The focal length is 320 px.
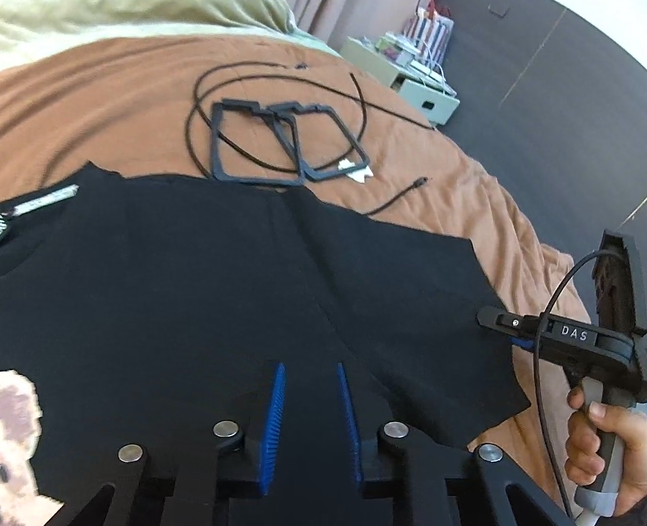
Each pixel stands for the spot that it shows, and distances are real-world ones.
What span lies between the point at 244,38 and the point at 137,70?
25.6 centimetres

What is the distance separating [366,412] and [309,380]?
0.095m

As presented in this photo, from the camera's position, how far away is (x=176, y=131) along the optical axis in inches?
9.97

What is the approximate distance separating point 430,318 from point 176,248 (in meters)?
0.191

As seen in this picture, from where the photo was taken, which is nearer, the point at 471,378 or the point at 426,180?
the point at 471,378

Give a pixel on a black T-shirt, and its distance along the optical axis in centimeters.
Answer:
[162,301], 17.0 centimeters

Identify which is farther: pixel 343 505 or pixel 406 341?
pixel 406 341

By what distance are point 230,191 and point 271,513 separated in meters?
0.226

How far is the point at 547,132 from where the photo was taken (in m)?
0.909

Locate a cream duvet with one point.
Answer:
(99,18)

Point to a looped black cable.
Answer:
[356, 95]

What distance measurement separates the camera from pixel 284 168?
0.291 metres

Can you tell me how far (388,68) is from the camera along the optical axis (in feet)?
3.156

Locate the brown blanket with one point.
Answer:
[23, 136]

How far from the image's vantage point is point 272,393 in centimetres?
9.0

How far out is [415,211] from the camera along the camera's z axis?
1.059 ft

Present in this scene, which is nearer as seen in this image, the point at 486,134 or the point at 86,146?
the point at 86,146

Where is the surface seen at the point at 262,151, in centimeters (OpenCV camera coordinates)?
(-5.8, -10.8, 28.8)

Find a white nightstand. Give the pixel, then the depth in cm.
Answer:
(407,75), 97.6 cm

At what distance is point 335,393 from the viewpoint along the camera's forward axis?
0.565 feet

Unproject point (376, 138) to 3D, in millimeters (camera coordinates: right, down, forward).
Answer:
(65, -152, 364)

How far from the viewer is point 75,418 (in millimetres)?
109
